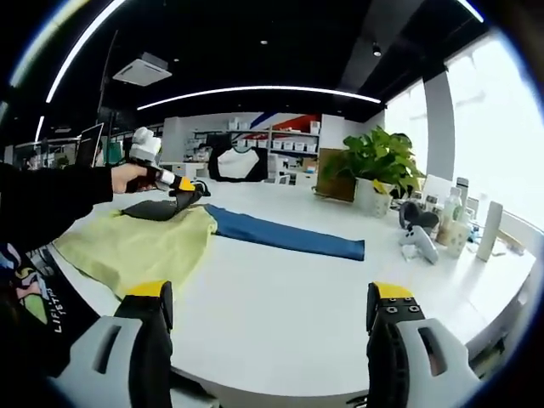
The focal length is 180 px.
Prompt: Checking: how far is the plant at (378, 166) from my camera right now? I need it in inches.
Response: Roughly 22.8 inches

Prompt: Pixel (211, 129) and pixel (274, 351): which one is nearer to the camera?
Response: Pixel (274, 351)

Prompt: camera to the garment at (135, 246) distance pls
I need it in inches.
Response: Roughly 9.8 inches

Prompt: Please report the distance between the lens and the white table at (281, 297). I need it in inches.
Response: Roughly 7.7 inches

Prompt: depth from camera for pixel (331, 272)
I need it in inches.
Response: Roughly 10.0 inches

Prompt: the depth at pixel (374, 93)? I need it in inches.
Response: Roughly 118.9 inches

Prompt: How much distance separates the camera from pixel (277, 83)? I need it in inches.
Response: Roughly 142.9 inches

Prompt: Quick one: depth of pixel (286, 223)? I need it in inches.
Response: Roughly 18.3 inches

